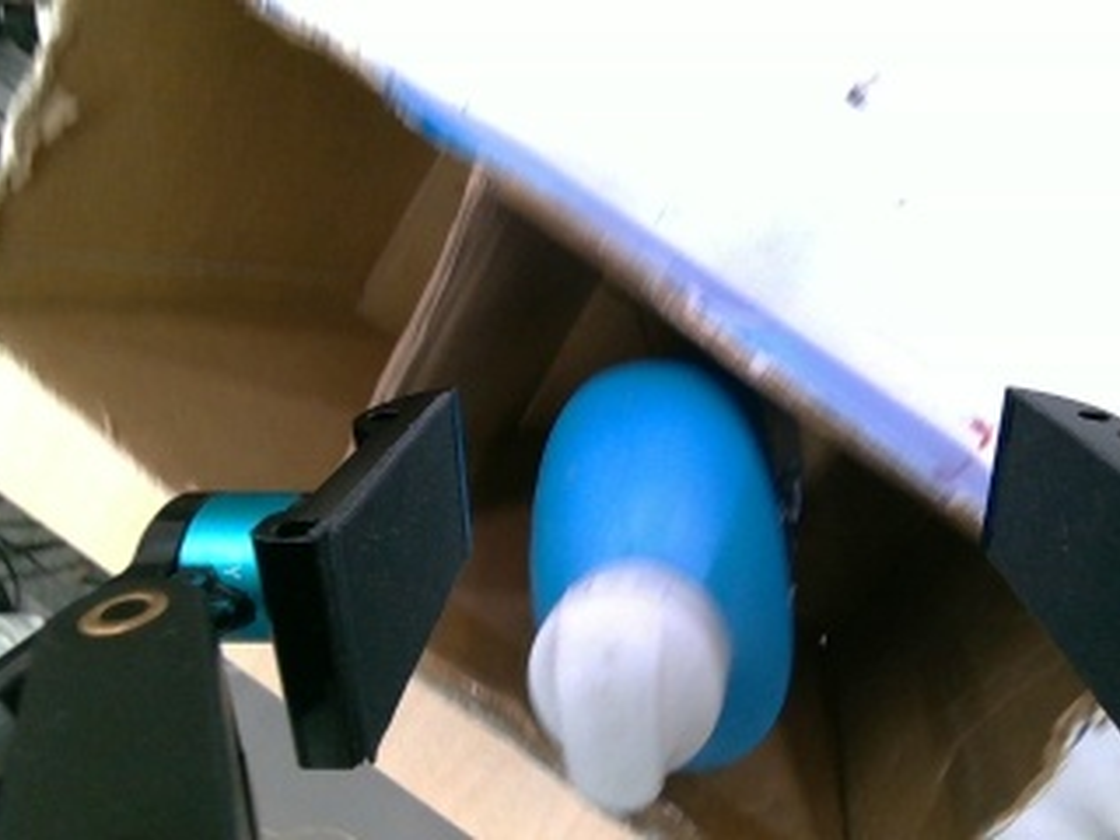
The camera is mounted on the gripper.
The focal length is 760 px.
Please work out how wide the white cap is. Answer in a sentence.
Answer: The white cap is approximately 3.3 cm in width.
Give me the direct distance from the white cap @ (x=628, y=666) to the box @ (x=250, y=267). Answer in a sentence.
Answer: The box @ (x=250, y=267) lies at a distance from the white cap @ (x=628, y=666) of about 20.5 cm.
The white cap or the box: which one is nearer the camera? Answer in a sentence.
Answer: Of the white cap and the box, the camera is closer to the white cap.
